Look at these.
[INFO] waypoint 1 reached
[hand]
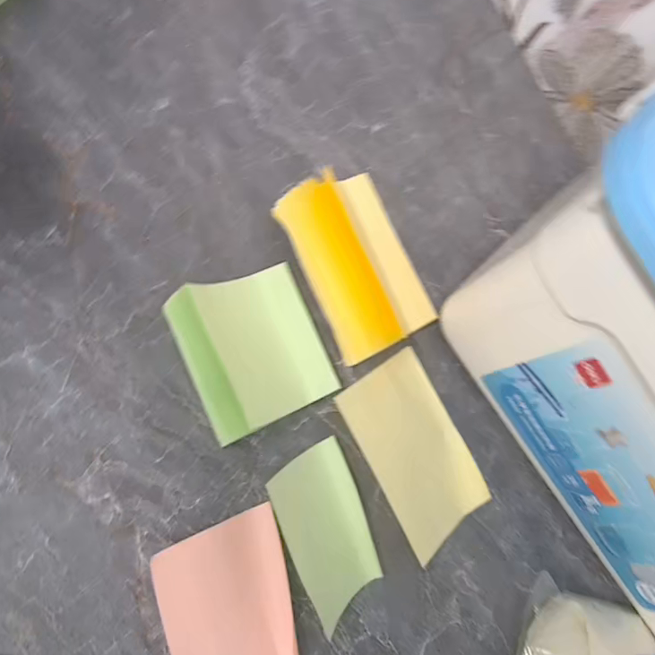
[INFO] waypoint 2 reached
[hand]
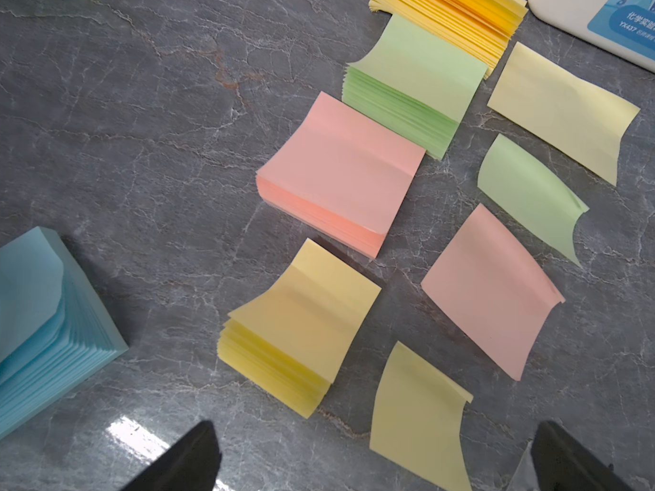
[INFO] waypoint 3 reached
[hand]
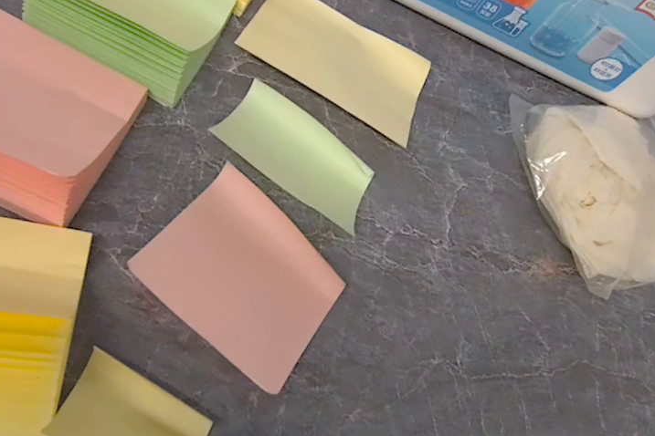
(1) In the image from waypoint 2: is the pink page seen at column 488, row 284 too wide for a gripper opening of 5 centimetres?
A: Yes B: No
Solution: A
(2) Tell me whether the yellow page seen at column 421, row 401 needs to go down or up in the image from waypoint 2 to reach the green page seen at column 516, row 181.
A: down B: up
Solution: B
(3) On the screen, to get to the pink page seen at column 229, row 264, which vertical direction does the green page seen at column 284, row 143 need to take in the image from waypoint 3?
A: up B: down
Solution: B
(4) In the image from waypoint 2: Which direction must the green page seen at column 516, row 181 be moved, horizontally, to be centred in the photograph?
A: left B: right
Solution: A
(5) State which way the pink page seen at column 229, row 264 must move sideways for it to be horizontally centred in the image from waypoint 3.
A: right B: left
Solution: A
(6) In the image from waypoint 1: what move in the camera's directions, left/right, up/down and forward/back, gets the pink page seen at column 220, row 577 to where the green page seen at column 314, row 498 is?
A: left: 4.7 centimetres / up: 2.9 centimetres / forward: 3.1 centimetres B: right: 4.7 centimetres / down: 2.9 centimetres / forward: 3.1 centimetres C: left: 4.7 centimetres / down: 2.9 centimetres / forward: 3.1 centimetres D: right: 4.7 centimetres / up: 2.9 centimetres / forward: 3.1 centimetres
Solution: D
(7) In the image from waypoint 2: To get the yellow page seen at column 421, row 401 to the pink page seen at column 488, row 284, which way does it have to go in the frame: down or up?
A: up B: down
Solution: A
